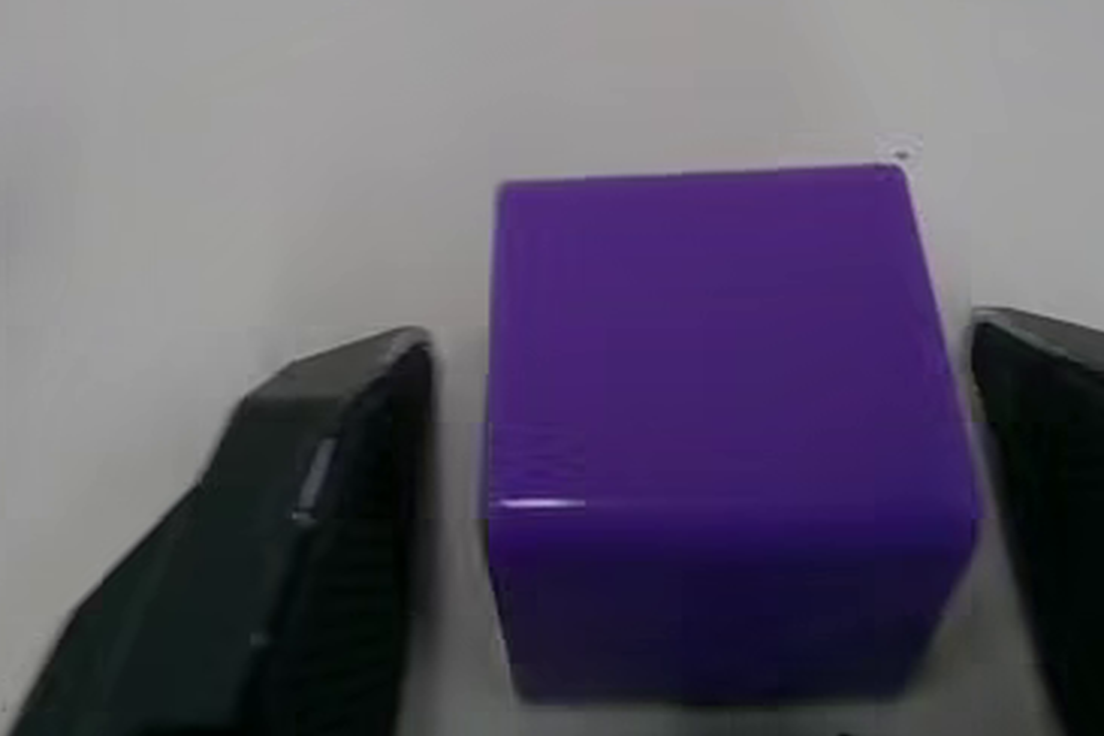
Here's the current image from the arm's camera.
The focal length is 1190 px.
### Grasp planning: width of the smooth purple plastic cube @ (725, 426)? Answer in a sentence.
A grasp on the smooth purple plastic cube @ (725, 426) requires a jaw opening of about 0.031 m.

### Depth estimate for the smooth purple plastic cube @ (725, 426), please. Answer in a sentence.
The distance from the camera to the smooth purple plastic cube @ (725, 426) is 0.077 m.

